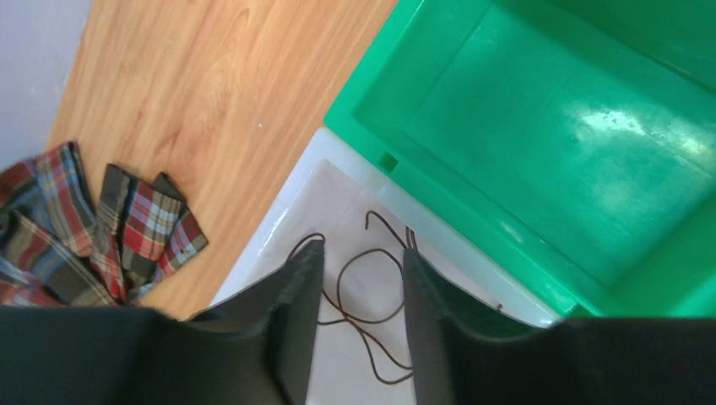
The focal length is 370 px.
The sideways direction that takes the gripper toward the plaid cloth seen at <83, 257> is left.
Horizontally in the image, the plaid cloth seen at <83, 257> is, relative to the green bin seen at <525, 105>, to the left.
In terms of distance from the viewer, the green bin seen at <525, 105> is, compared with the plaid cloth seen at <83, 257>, closer.
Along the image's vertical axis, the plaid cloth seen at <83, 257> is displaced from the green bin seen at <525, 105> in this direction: down.
